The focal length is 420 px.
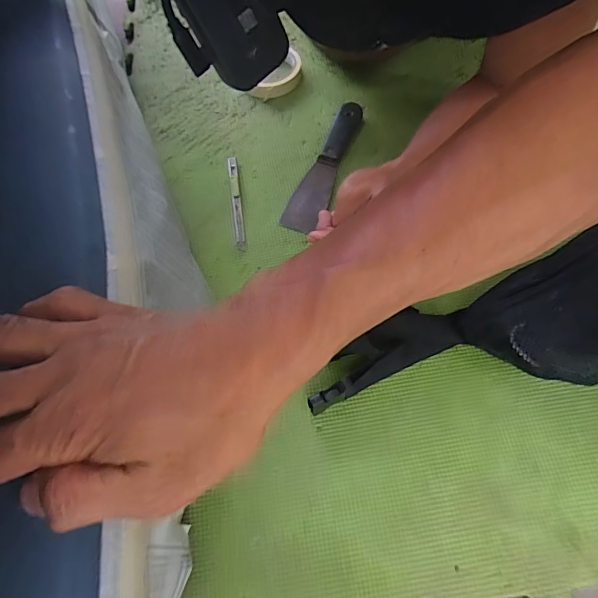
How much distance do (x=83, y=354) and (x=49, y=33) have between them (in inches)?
12.69

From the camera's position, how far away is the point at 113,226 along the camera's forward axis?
0.282 metres

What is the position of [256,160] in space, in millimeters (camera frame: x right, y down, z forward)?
(-55, -177, 539)

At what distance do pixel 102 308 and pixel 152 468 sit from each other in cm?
9.0

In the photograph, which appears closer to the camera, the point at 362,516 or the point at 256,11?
the point at 256,11

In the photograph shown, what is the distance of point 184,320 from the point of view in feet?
0.651

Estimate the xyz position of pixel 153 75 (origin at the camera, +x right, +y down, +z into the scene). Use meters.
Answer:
(-0.219, -0.336, 0.633)

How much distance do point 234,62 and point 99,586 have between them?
29.4 cm

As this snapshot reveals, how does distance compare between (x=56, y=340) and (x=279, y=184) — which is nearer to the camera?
(x=56, y=340)

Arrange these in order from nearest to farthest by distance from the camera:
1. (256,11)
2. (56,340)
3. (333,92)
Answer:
(56,340)
(256,11)
(333,92)

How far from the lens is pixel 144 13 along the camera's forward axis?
0.717 metres

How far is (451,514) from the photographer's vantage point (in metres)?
0.360

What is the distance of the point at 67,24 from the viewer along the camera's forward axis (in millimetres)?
378

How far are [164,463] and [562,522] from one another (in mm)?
352

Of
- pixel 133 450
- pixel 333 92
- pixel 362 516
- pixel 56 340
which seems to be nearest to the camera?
pixel 133 450

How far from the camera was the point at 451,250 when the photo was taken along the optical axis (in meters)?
0.197

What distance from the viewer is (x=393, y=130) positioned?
549 mm

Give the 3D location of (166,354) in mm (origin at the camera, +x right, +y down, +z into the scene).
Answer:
(-58, 24, 183)

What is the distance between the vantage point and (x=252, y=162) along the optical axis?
538mm

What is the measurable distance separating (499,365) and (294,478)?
0.223 metres

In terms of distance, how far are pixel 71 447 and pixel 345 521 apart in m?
0.264

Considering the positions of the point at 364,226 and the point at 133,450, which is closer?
the point at 133,450

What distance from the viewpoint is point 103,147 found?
0.320 meters
